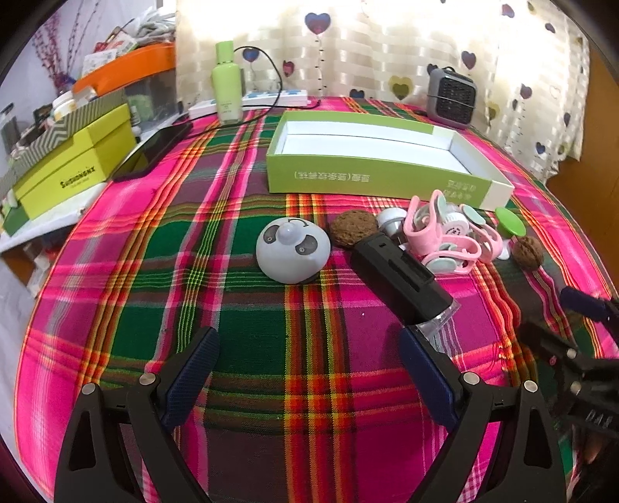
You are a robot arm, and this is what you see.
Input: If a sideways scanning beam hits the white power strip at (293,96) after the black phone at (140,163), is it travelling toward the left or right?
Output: right
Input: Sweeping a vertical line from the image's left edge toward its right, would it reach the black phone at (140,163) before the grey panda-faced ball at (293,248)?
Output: yes
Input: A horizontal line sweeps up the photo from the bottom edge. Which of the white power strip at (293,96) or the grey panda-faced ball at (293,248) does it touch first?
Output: the grey panda-faced ball
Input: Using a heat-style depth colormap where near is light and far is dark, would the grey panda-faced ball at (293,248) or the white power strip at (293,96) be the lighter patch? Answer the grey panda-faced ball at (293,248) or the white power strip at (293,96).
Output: the grey panda-faced ball
